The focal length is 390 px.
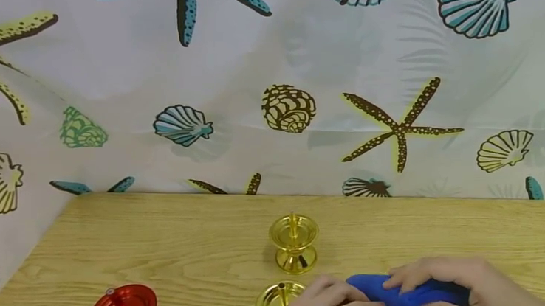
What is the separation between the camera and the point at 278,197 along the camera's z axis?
0.76m

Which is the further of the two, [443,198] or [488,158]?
[443,198]

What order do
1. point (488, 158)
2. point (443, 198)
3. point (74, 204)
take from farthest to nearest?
point (74, 204)
point (443, 198)
point (488, 158)

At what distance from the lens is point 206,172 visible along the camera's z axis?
746mm

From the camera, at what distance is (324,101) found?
22.34 inches

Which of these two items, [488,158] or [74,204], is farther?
[74,204]

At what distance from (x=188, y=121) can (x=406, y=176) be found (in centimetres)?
37.9

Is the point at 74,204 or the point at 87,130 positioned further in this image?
the point at 74,204

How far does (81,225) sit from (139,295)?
0.28 metres

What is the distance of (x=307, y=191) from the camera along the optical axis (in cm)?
74.8

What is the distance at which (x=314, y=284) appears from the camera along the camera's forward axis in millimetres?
390

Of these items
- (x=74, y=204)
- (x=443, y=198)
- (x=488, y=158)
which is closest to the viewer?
(x=488, y=158)

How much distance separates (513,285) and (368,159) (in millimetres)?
351

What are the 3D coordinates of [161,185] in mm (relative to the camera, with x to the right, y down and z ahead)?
(-202, 67, 795)

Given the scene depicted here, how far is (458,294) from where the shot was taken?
0.35 meters

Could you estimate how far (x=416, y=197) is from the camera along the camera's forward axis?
2.328 ft

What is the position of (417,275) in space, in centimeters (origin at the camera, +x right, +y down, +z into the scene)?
(13.8, 13.0, 36.0)

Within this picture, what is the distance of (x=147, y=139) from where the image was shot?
27.26 inches

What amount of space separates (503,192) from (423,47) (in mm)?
388

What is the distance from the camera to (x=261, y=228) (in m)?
0.70

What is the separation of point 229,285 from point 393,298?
303mm

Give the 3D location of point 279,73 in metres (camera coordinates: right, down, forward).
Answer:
(0.011, -0.121, 0.544)

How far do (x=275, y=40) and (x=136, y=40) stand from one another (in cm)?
18.1
